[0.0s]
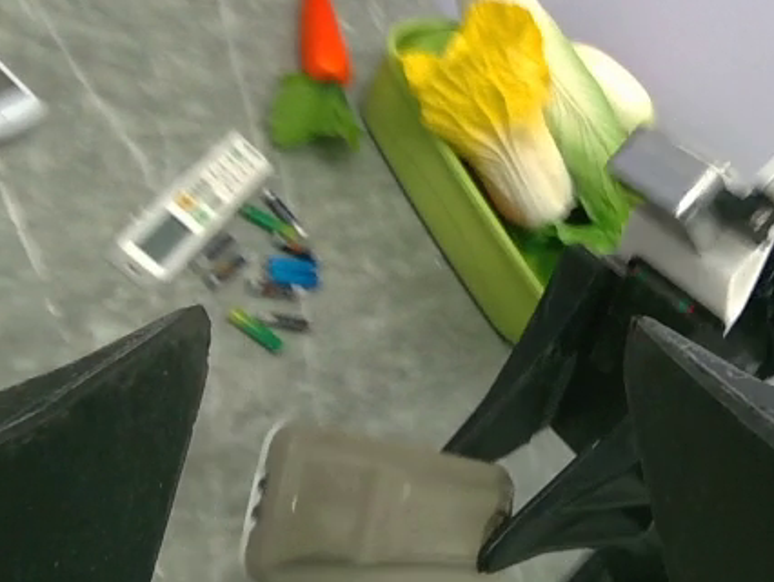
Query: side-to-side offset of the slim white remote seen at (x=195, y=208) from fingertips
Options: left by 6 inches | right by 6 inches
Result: left by 6 inches
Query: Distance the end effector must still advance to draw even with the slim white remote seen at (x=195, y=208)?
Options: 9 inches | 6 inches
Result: 9 inches
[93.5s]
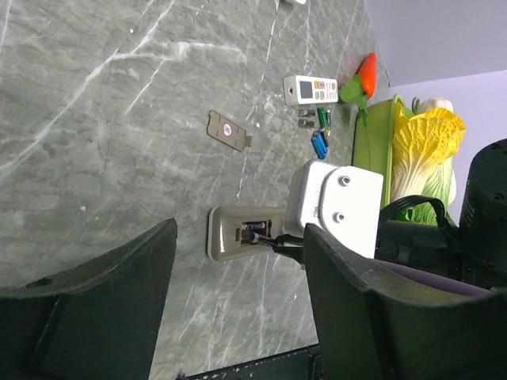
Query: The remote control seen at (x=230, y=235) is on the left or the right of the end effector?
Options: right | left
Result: left
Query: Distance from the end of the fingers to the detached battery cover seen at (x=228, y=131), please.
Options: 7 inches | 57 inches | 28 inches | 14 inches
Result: 7 inches
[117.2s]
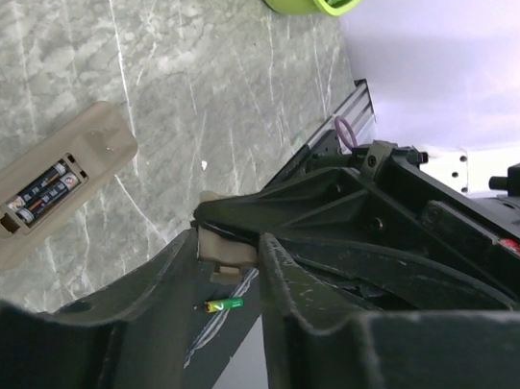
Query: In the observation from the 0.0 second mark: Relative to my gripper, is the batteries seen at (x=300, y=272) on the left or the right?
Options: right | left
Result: left
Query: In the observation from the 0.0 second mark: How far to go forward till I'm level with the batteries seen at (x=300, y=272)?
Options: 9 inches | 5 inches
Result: 9 inches
